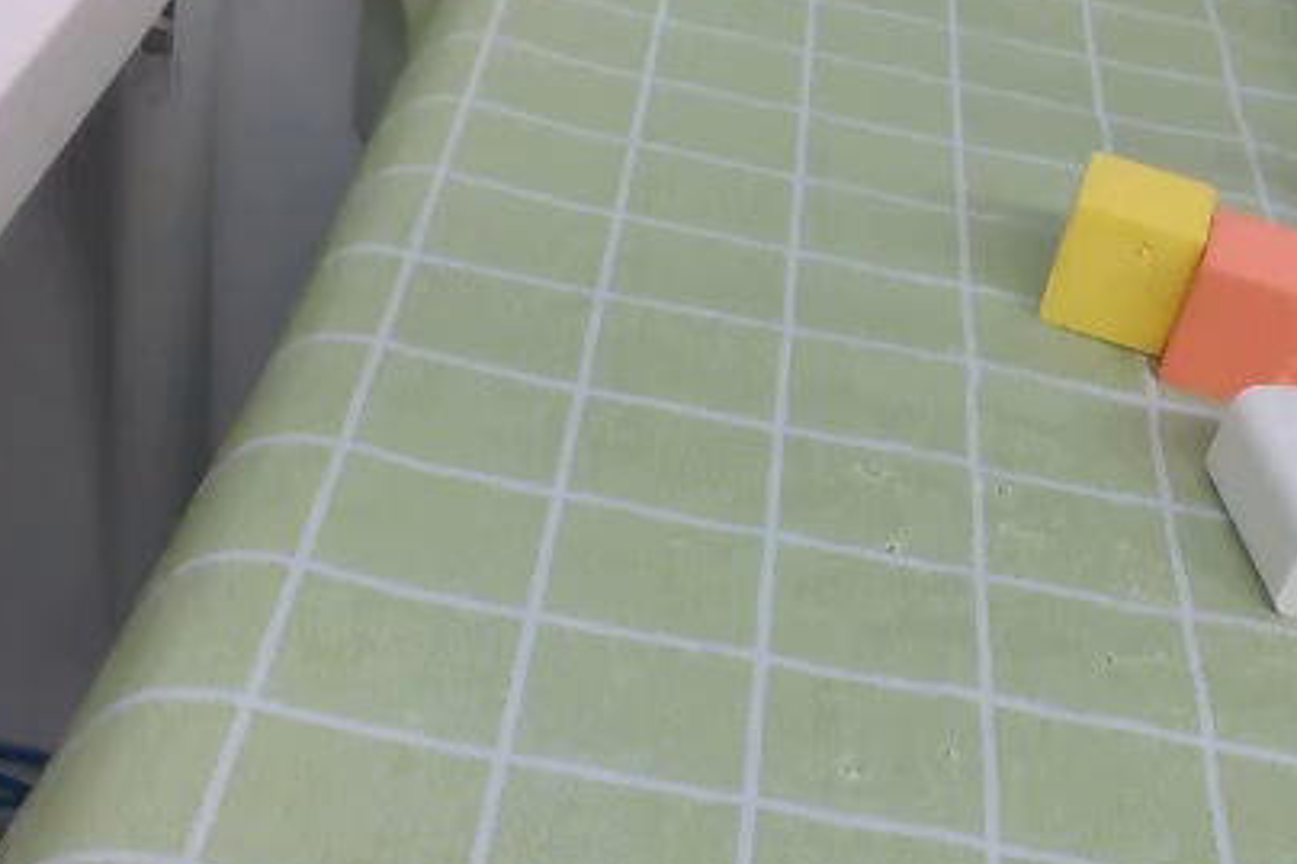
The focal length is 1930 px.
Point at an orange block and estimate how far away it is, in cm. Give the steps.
Location: (1269, 281)
Endpoints: (1223, 401), (1289, 230)
Span in pixels = √((1289 − 1223)² + (401 − 230)²) = 183 px
Actual span ≈ 4.7 cm
Depth = focal length × actual span ÷ span in pixels = 1930 × 4.7 ÷ 183 = 49.6 cm
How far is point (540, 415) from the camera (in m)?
0.453
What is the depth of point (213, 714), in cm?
36.4
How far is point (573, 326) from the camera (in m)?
0.483
